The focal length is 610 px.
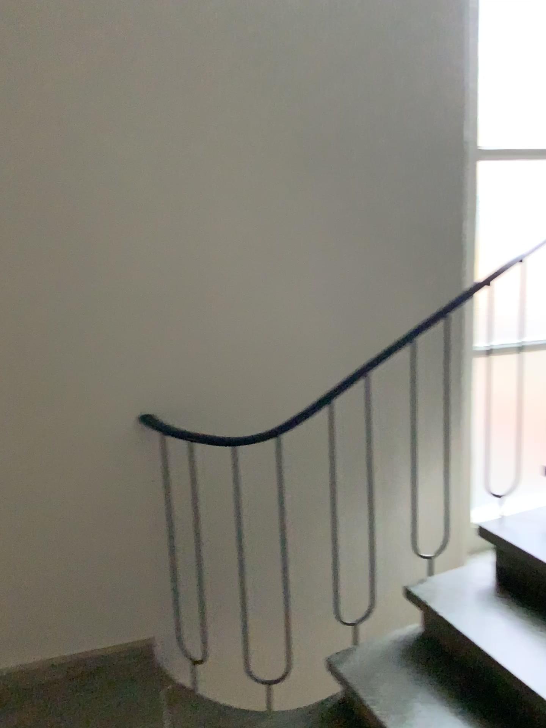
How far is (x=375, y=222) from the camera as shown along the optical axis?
87.4 inches

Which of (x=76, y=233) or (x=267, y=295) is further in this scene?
(x=267, y=295)

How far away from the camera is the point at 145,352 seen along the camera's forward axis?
2.07 meters

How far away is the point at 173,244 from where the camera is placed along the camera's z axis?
2031 mm

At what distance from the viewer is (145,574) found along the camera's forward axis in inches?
86.7

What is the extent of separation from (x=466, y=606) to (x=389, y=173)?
1502mm

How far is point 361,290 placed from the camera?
2.25 meters

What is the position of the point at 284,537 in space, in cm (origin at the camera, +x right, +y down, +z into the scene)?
(5, 70, 233)

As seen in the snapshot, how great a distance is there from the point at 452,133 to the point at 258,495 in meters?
1.52

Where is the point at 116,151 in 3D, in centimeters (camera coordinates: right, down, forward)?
(-49, -65, 193)

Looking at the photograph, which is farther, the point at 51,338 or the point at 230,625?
the point at 230,625

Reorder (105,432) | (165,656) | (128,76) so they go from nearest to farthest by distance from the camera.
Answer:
(128,76), (105,432), (165,656)

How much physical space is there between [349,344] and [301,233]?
453 millimetres

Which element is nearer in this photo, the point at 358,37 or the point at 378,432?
the point at 358,37

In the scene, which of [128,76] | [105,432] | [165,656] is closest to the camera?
[128,76]

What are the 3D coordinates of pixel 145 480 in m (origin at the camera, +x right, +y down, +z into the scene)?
(-0.45, 0.44, 2.15)

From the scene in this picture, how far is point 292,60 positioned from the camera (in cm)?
204

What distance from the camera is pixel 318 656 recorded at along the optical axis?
247 cm

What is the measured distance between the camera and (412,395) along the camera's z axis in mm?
2381

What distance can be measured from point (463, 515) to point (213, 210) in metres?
1.43

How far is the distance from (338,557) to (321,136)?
1597mm

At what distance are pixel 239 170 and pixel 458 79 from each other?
89cm

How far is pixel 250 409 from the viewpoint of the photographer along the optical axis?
2.21m
